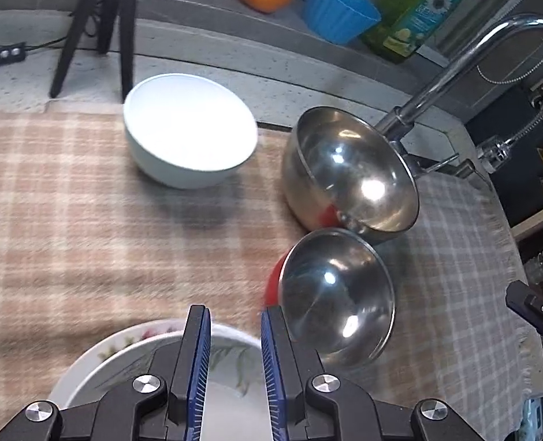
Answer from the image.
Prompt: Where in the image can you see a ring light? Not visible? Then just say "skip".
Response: skip

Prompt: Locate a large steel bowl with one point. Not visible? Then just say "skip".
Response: column 353, row 176

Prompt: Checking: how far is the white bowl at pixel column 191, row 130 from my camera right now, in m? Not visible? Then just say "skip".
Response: 0.263

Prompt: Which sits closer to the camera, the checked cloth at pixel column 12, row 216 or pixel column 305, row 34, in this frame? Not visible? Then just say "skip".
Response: checked cloth at pixel column 12, row 216

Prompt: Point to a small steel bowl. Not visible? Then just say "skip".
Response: column 335, row 291

